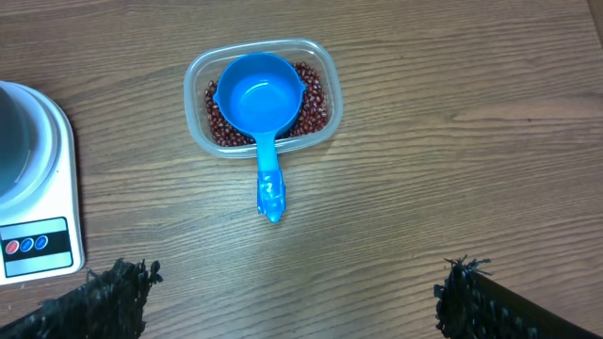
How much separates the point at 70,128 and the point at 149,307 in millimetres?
226

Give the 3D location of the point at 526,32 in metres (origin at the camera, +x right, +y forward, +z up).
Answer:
(0.328, 0.436, 0.195)

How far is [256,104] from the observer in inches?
13.96

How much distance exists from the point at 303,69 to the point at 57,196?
0.31 metres

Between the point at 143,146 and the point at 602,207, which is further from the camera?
the point at 602,207

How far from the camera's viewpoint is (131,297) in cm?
8.6

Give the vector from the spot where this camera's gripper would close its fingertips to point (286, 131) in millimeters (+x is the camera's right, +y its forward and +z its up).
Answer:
(-13, 234, 74)

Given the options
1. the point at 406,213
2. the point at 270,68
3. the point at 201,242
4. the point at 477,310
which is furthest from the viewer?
the point at 406,213

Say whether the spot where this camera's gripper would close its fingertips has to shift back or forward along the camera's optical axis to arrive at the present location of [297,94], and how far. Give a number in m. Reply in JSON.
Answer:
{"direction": "forward", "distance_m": 0.230}

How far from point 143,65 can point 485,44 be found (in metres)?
0.46

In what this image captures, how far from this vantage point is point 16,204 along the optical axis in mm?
323

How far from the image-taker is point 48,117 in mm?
329

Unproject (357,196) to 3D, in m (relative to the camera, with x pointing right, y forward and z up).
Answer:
(0.074, 0.384, -0.036)

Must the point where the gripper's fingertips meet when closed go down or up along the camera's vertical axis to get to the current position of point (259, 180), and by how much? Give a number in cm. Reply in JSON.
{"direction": "up", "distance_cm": 2.3}

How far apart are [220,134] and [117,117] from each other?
140mm

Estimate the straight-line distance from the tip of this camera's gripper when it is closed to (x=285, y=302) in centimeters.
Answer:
29.3

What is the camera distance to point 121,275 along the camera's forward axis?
81 mm

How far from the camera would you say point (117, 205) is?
0.36m

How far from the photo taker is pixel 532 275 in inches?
15.32

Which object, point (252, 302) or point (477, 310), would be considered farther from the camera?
point (252, 302)

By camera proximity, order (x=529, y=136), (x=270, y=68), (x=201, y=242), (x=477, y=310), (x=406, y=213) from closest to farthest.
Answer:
(x=477, y=310), (x=270, y=68), (x=201, y=242), (x=406, y=213), (x=529, y=136)

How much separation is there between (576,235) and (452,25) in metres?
0.33

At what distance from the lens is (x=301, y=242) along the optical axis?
0.37 m

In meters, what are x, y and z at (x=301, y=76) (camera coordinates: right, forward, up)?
(0.004, 0.351, 0.105)

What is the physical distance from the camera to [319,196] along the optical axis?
38.0cm

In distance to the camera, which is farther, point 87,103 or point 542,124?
point 542,124

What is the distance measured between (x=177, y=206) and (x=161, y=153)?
0.221 ft
